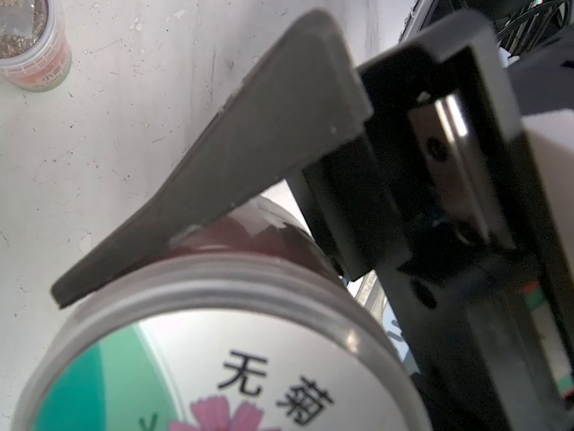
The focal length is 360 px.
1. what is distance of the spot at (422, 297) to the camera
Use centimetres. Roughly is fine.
10
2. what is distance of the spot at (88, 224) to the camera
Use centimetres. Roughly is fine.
27
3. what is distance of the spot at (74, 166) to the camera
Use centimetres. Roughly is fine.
27
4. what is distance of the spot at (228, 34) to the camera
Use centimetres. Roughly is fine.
31
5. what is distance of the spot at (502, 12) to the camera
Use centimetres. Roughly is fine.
32
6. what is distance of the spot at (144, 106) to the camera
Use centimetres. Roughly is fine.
29
